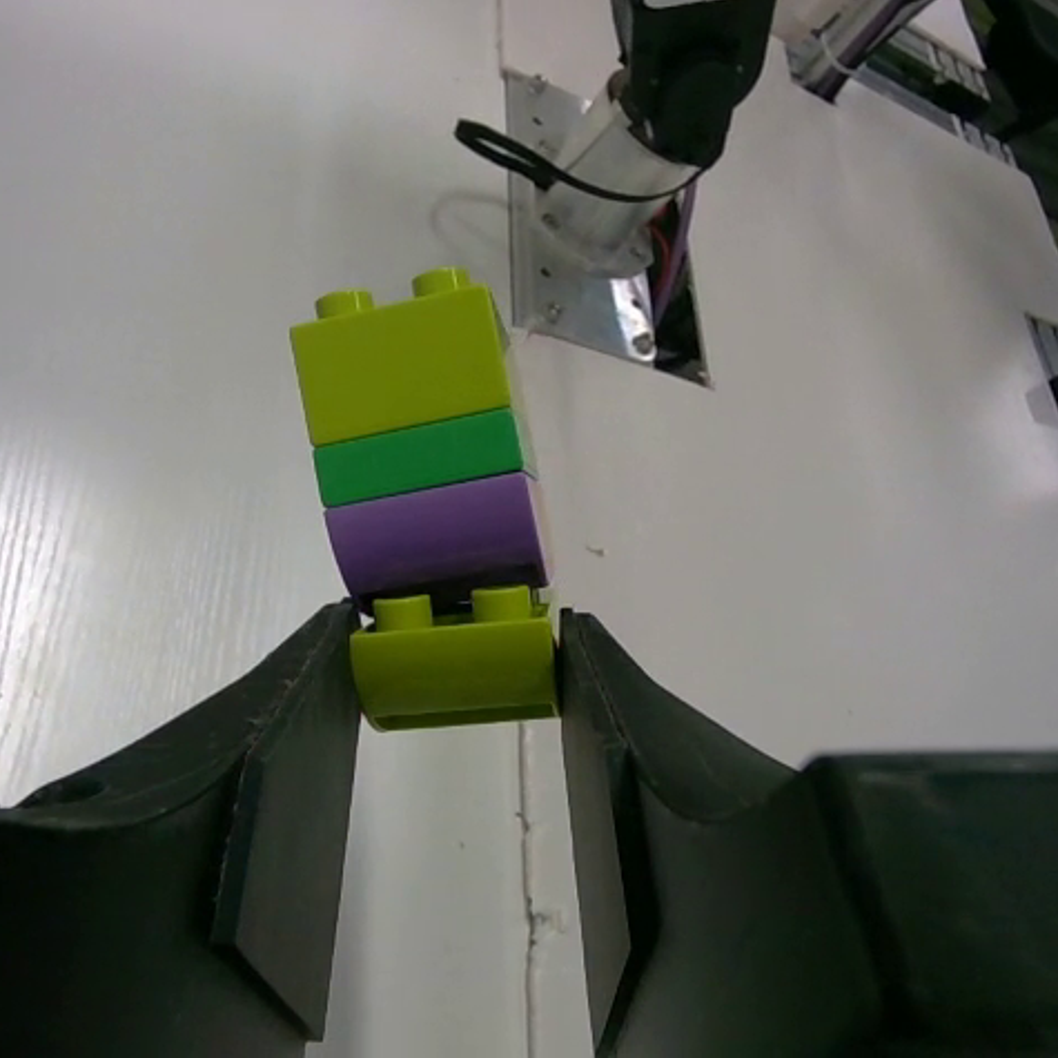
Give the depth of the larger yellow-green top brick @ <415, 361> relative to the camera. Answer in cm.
13.1
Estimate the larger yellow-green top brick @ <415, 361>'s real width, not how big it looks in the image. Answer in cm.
1.8
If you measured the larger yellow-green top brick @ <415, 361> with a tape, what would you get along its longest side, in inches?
1.2
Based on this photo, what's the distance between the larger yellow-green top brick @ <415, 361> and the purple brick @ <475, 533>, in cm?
2.7
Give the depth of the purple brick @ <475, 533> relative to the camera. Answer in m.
0.134
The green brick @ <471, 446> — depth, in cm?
13.1
